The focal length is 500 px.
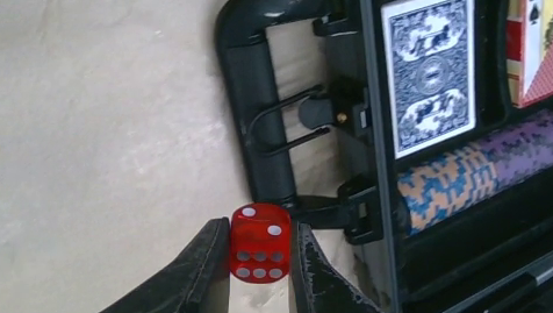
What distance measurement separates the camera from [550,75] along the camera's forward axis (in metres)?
0.326

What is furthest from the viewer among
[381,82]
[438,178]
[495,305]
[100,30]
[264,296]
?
[495,305]

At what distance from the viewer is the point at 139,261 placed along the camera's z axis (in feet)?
0.922

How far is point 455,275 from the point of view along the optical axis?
347 mm

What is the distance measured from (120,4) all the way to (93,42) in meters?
0.021

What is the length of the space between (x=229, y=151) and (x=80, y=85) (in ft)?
0.279

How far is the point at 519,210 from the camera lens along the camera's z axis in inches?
14.59

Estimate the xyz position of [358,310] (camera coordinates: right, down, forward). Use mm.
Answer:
(12, 23, 76)

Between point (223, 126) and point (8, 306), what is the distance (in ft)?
0.471

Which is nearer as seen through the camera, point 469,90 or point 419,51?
point 419,51

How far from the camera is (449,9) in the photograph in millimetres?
275

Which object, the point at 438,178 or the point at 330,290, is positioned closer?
the point at 330,290

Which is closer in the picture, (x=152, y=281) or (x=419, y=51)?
(x=152, y=281)

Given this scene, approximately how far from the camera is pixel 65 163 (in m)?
0.245

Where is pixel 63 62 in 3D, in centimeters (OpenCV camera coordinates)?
(-9.7, -4.3, 22.8)

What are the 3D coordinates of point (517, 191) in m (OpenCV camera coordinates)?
(0.178, 0.026, 0.367)

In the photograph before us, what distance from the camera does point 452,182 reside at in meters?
0.300

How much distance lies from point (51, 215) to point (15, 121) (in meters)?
0.051

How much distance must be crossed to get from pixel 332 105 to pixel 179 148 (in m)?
0.084

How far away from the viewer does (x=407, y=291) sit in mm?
328

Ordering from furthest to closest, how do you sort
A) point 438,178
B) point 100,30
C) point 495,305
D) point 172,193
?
point 495,305 > point 438,178 > point 172,193 > point 100,30

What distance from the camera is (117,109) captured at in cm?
24.6

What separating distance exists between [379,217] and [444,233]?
0.093m
